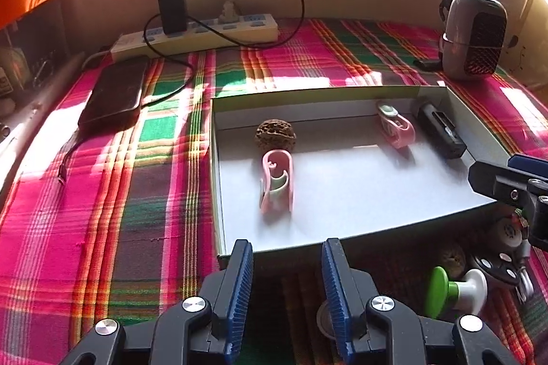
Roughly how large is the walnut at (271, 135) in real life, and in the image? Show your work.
True size ≈ 3.1 cm
Endpoints: (255, 135), (295, 135)
Size in pixels = 295 - 255 = 40 px
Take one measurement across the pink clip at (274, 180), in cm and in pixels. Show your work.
True size ≈ 2.2 cm
Endpoints: (261, 180), (292, 180)
Size in pixels = 292 - 261 = 31 px
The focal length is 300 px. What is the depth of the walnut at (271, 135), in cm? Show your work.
Depth = focal length × true size / size in pixels = 300 × 3.1 / 40 = 23.2 cm
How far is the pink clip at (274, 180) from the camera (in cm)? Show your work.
Depth = focal length × true size / size in pixels = 300 × 2.2 / 31 = 21.3 cm
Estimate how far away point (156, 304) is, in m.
0.15
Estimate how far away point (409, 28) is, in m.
0.52
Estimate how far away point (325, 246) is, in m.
0.12
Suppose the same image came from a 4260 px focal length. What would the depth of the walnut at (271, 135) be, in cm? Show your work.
Depth = focal length × true size / size in pixels = 4260 × 3.1 / 40 = 330.1 cm
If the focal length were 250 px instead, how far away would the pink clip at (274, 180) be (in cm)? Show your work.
Depth = focal length × true size / size in pixels = 250 × 2.2 / 31 = 17.7 cm
